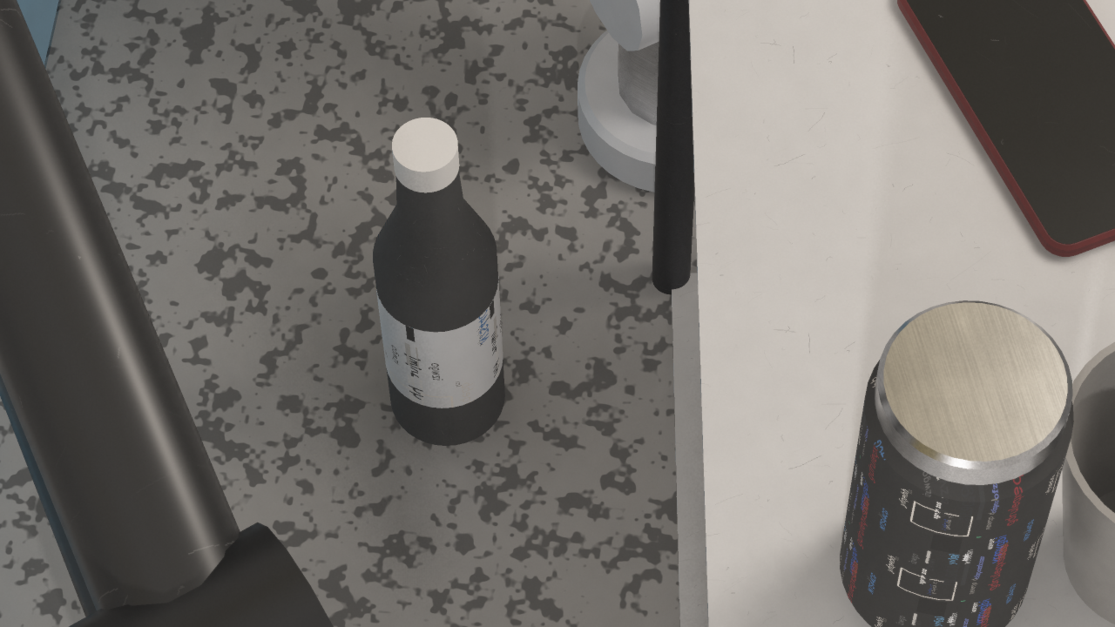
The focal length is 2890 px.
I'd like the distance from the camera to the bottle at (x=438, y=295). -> Looking through the camera, the bottle at (x=438, y=295) is about 1.37 m away.
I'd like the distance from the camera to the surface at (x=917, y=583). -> Looking through the camera, the surface at (x=917, y=583) is about 1.03 m away.
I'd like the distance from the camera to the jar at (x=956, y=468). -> Looking through the camera, the jar at (x=956, y=468) is about 0.96 m away.
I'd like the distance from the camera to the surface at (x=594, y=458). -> Looking through the camera, the surface at (x=594, y=458) is about 1.49 m away.
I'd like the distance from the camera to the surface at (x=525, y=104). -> Looking through the camera, the surface at (x=525, y=104) is about 1.60 m away.
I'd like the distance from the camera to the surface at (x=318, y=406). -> Looking through the camera, the surface at (x=318, y=406) is about 1.51 m away.
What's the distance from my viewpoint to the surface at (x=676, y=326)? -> The surface at (x=676, y=326) lies at roughly 1.52 m from the camera.
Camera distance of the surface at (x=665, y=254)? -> The estimated depth of the surface at (x=665, y=254) from the camera is 1.51 m.
